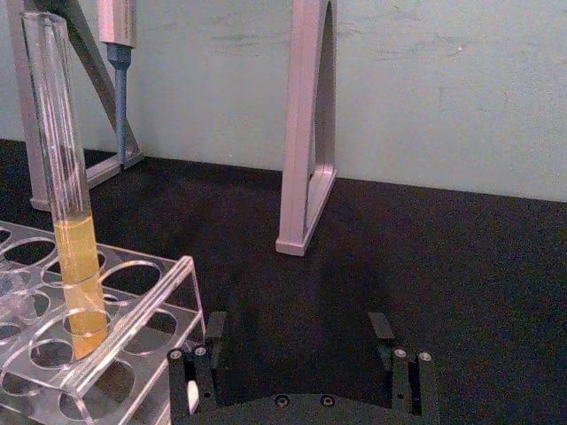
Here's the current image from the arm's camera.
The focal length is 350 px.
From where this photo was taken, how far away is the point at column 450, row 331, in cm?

Estimated at 22.8 cm.

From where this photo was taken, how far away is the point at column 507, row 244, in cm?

Estimated at 31.2 cm.

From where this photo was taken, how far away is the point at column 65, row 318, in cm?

Estimated at 16.2 cm.

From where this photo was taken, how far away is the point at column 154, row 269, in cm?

Estimated at 28.5 cm.

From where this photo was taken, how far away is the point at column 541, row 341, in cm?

Estimated at 22.1 cm.

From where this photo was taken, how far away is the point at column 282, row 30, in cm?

Estimated at 38.7 cm.

